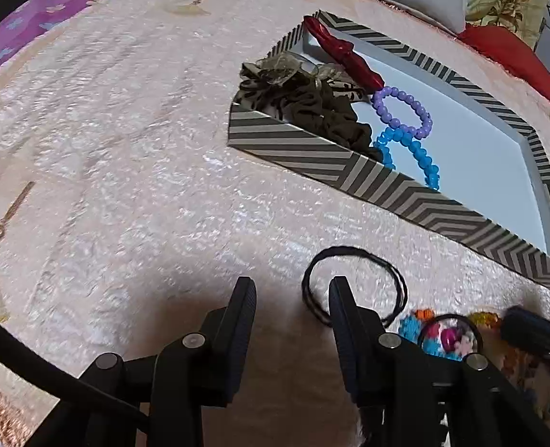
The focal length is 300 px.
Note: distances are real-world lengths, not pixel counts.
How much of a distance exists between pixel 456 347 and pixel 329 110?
185mm

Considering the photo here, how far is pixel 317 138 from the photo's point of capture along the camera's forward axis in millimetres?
161

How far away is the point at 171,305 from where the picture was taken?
0.138 metres

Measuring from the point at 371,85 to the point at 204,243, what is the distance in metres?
0.208

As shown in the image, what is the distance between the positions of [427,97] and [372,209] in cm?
19.6

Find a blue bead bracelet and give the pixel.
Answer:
[417, 153]

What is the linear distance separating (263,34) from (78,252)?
0.295 metres

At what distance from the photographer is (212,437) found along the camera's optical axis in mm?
110

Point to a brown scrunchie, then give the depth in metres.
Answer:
[318, 104], 0.191 metres

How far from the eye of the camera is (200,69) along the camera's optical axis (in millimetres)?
234

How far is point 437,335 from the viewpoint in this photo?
0.151 meters

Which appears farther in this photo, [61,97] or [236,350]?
[61,97]

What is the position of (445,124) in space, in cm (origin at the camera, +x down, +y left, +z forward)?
(-10.6, -18.2, 26.4)

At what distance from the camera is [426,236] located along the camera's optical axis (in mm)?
189

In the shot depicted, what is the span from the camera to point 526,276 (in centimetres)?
18.7

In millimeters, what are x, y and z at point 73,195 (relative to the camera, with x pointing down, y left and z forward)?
(-16, 128, 155)

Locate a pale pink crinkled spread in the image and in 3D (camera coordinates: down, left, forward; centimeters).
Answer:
(126, 157), at (-4.3, 10.0, 17.5)

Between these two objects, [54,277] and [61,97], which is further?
[61,97]

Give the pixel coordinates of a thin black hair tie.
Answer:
[356,291]

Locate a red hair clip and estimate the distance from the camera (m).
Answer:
[346, 54], 0.244 m

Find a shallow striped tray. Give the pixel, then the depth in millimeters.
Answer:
[342,166], 173 millimeters

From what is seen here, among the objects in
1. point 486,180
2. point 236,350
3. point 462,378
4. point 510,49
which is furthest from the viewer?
point 510,49

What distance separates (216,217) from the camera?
0.548 feet
